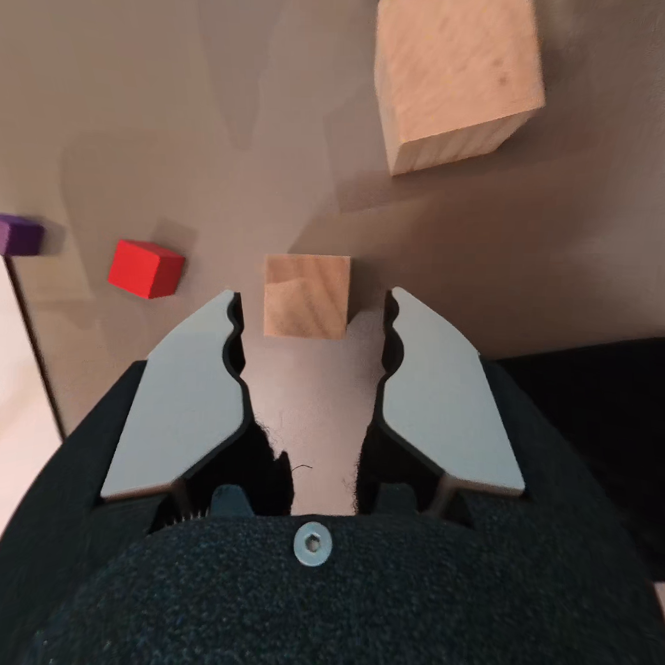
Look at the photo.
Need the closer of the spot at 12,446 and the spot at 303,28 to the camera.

spot at 303,28

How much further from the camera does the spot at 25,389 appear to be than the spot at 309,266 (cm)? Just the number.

6.5

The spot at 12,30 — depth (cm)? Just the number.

16.9

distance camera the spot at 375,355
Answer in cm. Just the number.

19.4

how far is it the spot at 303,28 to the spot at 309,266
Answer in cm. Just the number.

12.7

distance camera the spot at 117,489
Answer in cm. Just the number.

6.1

